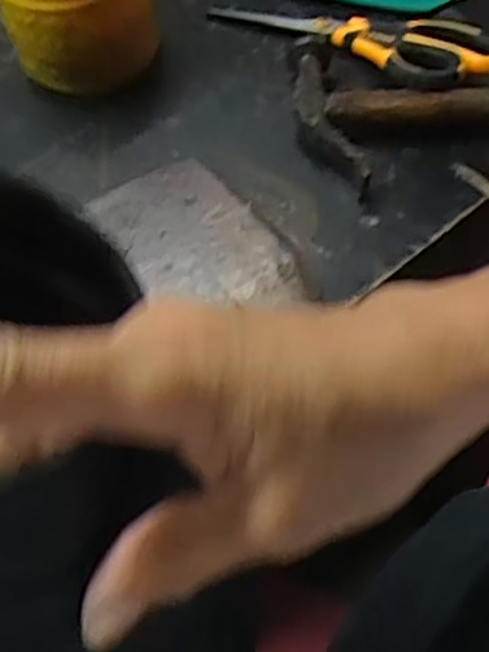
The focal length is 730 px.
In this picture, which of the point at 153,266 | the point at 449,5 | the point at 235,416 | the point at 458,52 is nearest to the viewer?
the point at 235,416

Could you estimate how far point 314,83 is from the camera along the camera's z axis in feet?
1.521

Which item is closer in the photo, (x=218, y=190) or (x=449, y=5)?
(x=218, y=190)

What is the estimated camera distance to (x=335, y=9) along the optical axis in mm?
519

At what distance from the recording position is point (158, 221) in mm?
414

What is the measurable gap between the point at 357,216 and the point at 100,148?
166 mm

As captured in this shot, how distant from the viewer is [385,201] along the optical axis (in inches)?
17.16

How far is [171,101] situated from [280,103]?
2.85 inches

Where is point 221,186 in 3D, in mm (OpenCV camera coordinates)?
(-13, -80, 429)

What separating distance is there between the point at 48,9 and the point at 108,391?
1.162 ft

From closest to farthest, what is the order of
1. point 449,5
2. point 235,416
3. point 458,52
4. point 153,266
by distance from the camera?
1. point 235,416
2. point 153,266
3. point 458,52
4. point 449,5

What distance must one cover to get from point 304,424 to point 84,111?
0.378 meters

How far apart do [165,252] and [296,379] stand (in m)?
0.252

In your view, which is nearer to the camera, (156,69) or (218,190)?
(218,190)

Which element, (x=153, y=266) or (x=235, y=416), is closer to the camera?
(x=235, y=416)

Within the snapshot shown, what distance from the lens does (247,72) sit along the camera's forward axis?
1.666 feet

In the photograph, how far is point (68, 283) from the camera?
0.743ft

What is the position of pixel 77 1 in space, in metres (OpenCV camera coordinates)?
(-0.096, -0.185, 0.436)

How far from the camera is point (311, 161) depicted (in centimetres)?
45.4

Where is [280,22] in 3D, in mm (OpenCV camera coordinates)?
(25, -207, 519)

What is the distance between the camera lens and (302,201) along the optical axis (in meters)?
0.439

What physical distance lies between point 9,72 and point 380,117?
254 millimetres

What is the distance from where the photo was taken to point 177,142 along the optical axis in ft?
1.549
